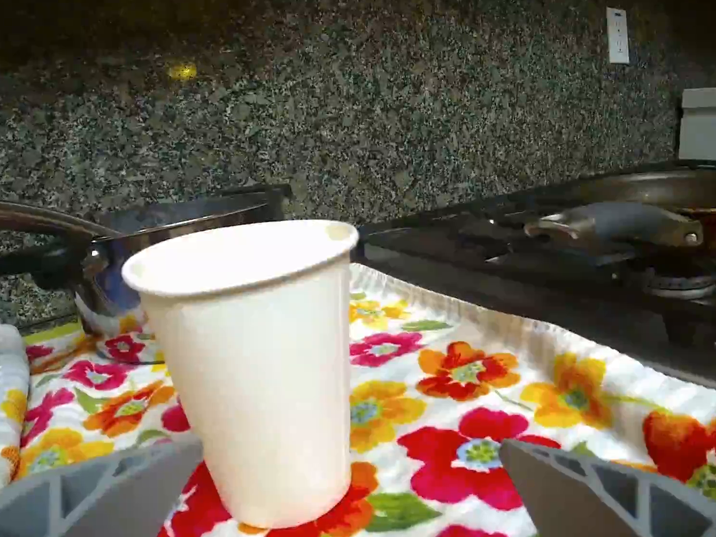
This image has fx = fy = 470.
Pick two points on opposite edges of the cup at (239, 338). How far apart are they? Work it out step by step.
Actual span ≈ 12.1 cm
Endpoints: (239, 225), (239, 521)
Span in the image = 521 − 225 = 296 px
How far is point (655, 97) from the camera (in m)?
0.97
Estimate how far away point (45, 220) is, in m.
0.27
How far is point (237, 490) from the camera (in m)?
0.17
